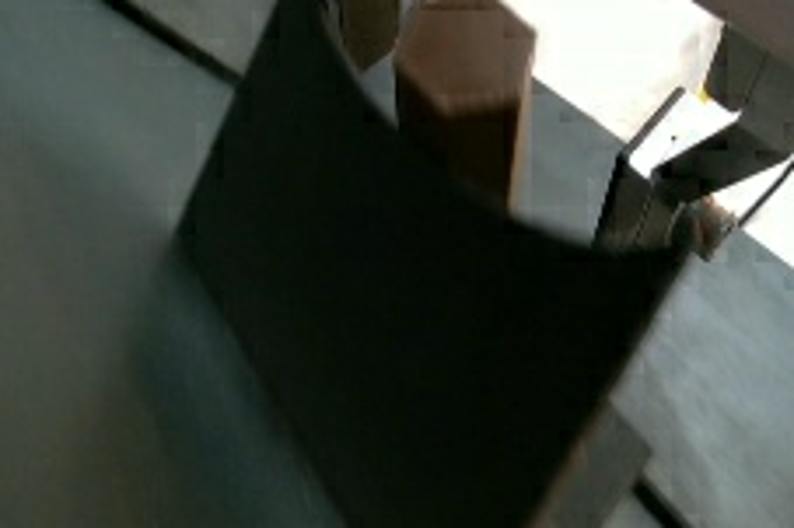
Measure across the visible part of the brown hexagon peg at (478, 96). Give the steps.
True size ~ 2.9 cm
Edge pixels: (397, 90), (529, 100)
Apparent size = sqrt((529 - 397)**2 + (100 - 90)**2) = 132 px
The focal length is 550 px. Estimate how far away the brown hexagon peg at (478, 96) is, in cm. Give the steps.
Distance from the camera = focal length * true size / apparent size = 550 * 2.9 / 132 = 12.1 cm
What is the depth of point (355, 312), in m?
0.123
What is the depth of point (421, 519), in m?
0.108
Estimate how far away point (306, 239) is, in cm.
13.4
